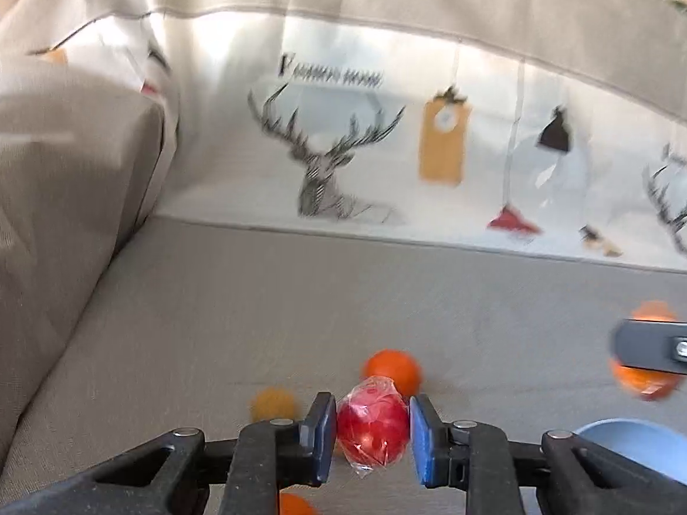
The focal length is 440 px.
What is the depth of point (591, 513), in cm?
6.2
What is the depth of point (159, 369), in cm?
25.9
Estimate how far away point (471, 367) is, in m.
0.33
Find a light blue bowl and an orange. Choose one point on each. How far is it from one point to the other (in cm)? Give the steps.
Light blue bowl: at (646, 443), depth ≈ 26.2 cm
Orange: at (392, 363), depth ≈ 28.0 cm
Difference across the image ≈ 19.6 cm
Depth difference = 28.0 - 26.2 = 1.8 cm
Total distance = sqrt(difference across the image^2 + depth difference^2) = sqrt(19.6^2 + 1.8^2) = 19.7 cm
